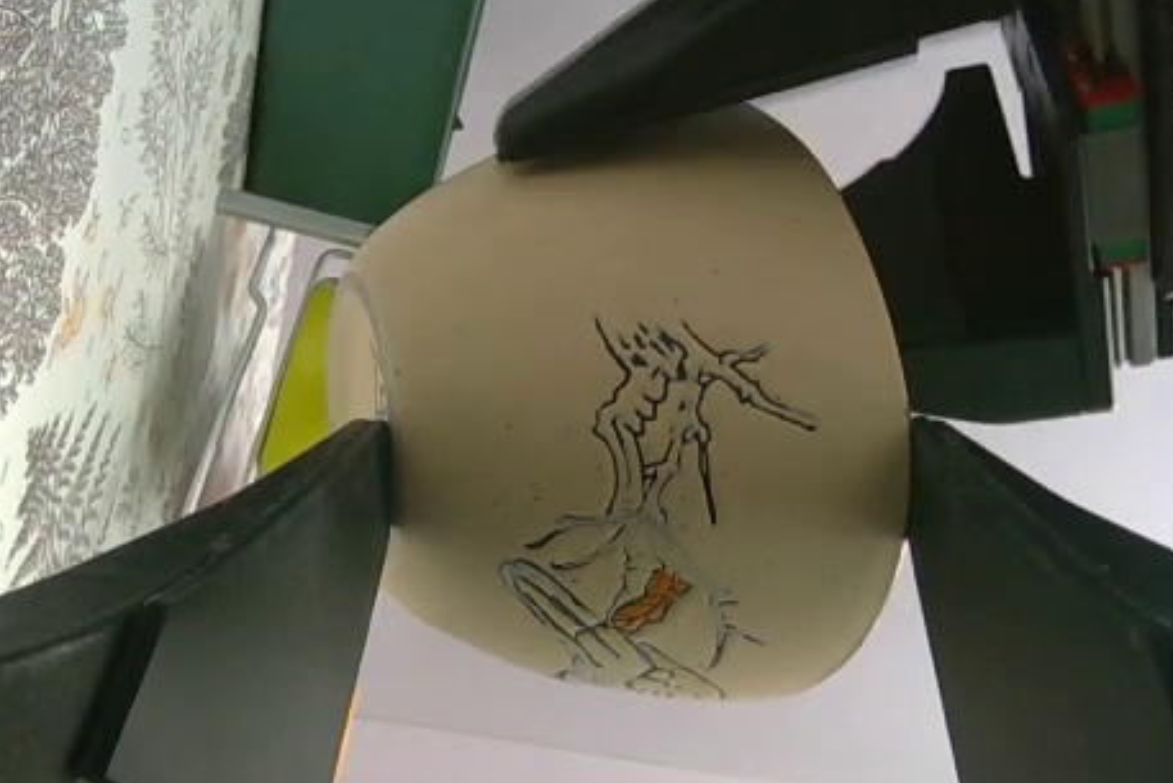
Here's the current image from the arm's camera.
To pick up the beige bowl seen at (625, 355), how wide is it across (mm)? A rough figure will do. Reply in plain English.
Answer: The beige bowl seen at (625, 355) measures 73 mm across.
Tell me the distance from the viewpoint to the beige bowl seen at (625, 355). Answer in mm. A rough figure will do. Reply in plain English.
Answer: The camera is separated from the beige bowl seen at (625, 355) by 138 mm.
